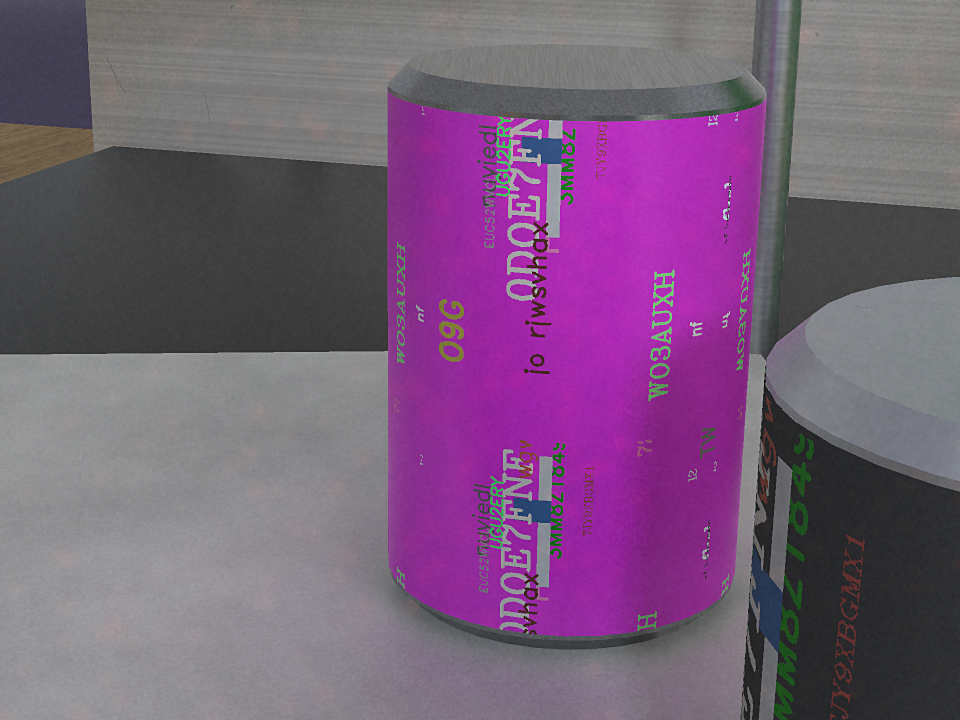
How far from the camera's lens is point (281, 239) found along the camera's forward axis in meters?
0.692

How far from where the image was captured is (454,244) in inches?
12.04

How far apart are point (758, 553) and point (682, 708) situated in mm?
127

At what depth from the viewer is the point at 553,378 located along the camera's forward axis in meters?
0.305

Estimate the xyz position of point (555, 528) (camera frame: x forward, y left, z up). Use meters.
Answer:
(0.314, -0.014, -0.032)

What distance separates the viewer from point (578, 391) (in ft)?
1.003

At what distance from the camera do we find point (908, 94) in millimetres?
760

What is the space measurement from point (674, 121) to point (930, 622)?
152mm

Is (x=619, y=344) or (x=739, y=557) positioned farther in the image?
(x=739, y=557)

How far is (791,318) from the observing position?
0.589 meters

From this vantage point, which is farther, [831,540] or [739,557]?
[739,557]

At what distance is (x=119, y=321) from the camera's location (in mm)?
573

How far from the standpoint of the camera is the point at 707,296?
1.016 feet

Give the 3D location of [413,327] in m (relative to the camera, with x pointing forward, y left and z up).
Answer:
(0.320, 0.013, 0.006)

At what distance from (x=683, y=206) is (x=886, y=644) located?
5.85 inches

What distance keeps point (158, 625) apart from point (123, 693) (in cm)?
2.8

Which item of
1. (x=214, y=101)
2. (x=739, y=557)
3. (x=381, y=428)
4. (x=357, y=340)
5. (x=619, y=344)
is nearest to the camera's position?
(x=619, y=344)

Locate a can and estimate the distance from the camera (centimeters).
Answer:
(569, 336), 30.3 centimeters
